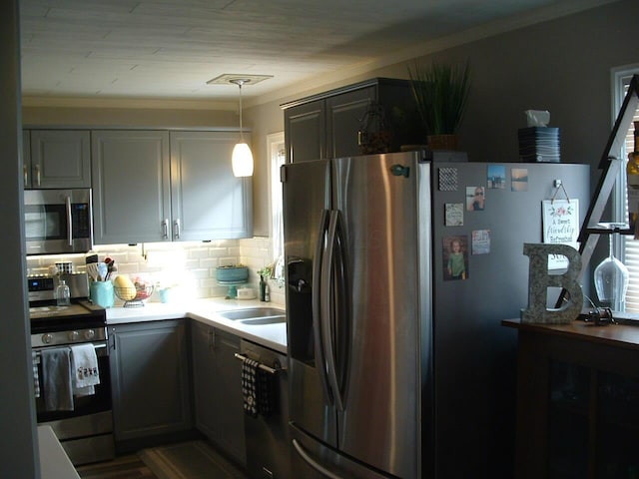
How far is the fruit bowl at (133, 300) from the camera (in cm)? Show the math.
Edges: (113, 287), (154, 287)
Real size ≈ 29.7 cm
Apparent size = 154 − 113 = 41 px
Focal length ≈ 710 px
Depth = focal length × real size ÷ apparent size = 710 × 29.7 ÷ 41 = 514.3 cm
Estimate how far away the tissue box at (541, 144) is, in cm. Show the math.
Edges: (518, 144), (560, 144)
Real size ≈ 17.0 cm
Apparent size = 560 − 518 = 42 px
Depth = focal length × real size ÷ apparent size = 710 × 17.0 ÷ 42 = 287.4 cm
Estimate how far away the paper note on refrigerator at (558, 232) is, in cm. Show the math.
Edges: (559, 198), (560, 271)
Real size ≈ 29.0 cm
Apparent size = √((560 − 559)² + (271 − 198)²) = 73 px
Depth = focal length × real size ÷ apparent size = 710 × 29.0 ÷ 73 = 282.1 cm
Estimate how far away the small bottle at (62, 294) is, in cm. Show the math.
Edges: (62, 279), (62, 306)
Real size ≈ 18.3 cm
Apparent size = 306 − 279 = 27 px
Depth = focal length × real size ÷ apparent size = 710 × 18.3 ÷ 27 = 481.2 cm
